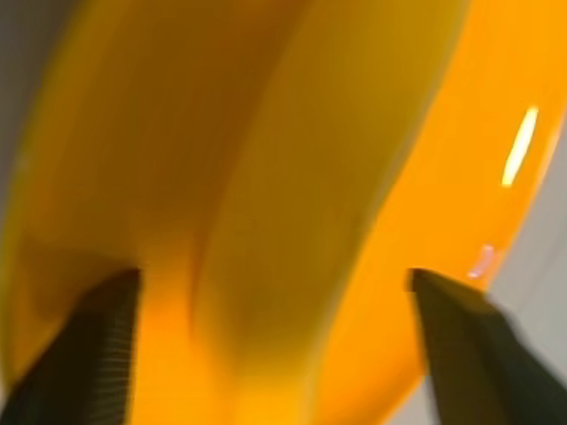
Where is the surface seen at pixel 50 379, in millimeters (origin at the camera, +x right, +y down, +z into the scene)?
(-33, 24, 80)

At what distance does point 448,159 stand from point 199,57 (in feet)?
0.352

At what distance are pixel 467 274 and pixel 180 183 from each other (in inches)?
5.33

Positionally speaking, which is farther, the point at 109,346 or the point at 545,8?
the point at 545,8

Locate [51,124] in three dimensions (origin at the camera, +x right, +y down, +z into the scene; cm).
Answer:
(-3.8, -1.4, 9.4)

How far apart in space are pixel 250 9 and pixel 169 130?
2.6 centimetres

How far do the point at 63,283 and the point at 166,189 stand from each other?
1.02 inches

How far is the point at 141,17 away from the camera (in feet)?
0.311

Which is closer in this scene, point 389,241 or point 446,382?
point 446,382

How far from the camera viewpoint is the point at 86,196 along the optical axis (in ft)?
0.317

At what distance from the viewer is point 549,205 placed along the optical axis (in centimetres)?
27.6

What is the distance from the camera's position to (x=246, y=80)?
4.36 inches

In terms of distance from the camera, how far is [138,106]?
0.100 m

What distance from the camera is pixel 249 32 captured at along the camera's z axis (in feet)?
0.353

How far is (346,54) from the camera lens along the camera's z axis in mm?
116

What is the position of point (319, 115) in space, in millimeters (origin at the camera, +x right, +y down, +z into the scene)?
(7, -19, 117)

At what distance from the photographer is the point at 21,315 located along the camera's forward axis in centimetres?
9.4

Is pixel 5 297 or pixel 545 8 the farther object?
pixel 545 8

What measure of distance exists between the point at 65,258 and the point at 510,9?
142 millimetres

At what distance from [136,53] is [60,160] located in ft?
0.071

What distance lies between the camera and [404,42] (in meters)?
0.120
